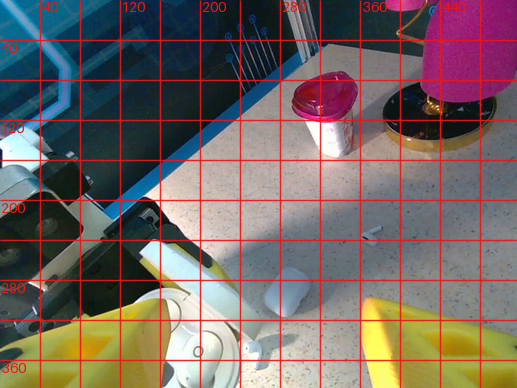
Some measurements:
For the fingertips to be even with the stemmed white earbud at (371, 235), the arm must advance 0.270 meters.
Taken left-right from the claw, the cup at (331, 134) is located 0.105 meters to the right.
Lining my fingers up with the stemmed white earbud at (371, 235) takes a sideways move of 0.139 meters to the right.
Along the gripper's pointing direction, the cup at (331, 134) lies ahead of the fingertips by 0.401 meters.
